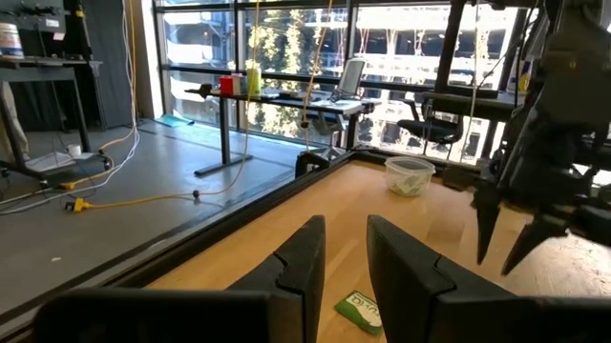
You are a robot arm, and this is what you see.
If this photo were mirrored left to right, would the translucent cup end up on the left half?
A) yes
B) no
A

Would the translucent cup appear on the left or right if this photo were shown unmirrored?
A) right
B) left
A

If the lens is focused on the translucent cup, should I tell the photographer to turn the focus nearer or farther to sharpen the green packet near 360,312?
A) nearer
B) farther
A

